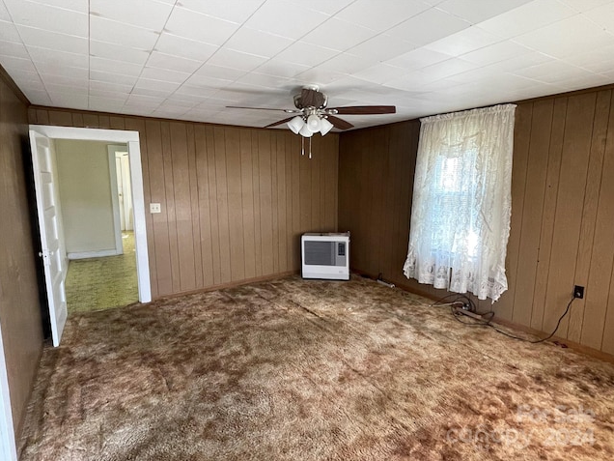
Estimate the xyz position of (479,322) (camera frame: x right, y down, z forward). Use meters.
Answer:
(1.79, 0.95, 3.57)

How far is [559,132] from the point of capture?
299 cm

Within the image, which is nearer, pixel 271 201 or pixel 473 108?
pixel 473 108

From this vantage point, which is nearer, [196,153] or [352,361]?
[352,361]

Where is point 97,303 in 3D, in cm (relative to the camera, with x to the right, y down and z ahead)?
(-254, 89, 418)

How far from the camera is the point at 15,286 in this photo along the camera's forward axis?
2.27 meters

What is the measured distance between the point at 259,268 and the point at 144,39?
11.8 ft

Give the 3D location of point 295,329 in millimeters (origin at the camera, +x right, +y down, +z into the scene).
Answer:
(-112, 989, 3447)

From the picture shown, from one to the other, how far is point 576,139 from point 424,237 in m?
1.68

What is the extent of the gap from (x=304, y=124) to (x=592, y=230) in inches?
100.0

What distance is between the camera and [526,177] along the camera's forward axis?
128 inches

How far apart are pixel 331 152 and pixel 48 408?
453cm

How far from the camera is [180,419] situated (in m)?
2.14

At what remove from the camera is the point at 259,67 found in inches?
87.1

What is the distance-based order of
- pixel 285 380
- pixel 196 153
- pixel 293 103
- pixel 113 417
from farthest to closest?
pixel 196 153 > pixel 293 103 > pixel 285 380 > pixel 113 417

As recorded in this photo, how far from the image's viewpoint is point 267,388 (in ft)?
8.09

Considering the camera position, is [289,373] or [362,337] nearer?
[289,373]

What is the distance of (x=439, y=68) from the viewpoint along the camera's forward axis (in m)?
2.26

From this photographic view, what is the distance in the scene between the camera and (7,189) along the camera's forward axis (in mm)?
2284

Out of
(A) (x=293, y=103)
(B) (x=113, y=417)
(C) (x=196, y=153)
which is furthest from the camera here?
(C) (x=196, y=153)

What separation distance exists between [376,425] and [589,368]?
6.27 feet

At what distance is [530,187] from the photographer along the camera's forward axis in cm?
322

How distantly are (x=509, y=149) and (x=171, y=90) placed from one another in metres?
3.07
